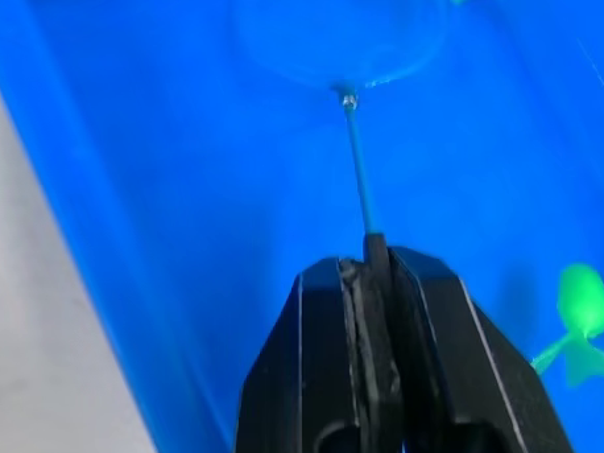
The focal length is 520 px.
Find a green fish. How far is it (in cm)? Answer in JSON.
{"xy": [584, 309], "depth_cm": 16.4}
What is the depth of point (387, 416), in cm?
6.4
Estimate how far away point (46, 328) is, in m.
0.143
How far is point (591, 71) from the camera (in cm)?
18.7
